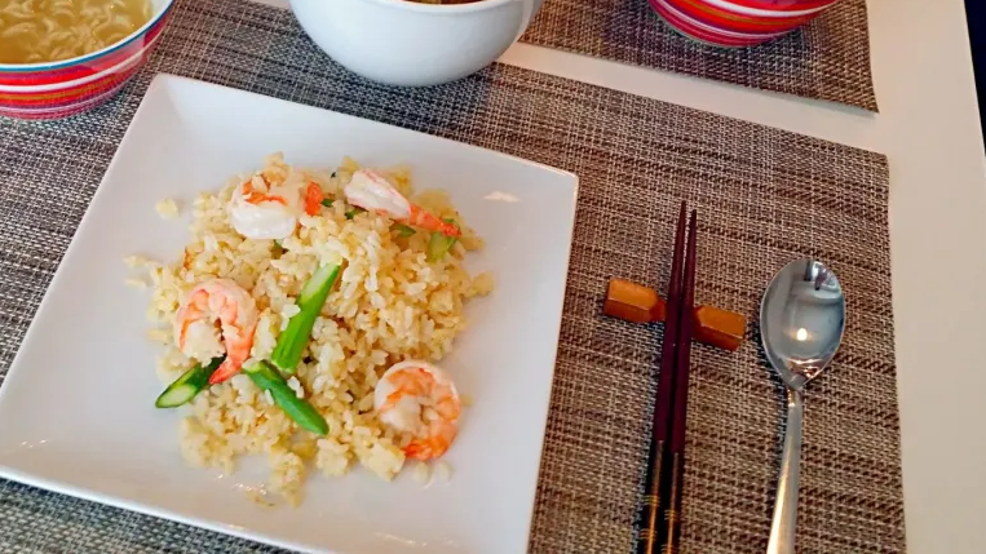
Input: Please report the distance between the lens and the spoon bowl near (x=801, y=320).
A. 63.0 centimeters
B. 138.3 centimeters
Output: A
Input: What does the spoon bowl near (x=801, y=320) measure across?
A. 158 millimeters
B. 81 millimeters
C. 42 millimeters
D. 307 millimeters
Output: C
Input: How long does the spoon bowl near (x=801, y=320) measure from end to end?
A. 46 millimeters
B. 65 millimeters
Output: B
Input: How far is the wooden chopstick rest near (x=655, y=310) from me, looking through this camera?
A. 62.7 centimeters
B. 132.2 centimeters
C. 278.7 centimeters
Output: A
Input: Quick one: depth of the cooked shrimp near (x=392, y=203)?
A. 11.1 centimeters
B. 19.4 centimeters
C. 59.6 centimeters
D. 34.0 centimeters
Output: C
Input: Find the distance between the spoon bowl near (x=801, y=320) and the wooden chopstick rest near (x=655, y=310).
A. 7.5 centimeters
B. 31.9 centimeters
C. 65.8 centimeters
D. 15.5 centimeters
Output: A
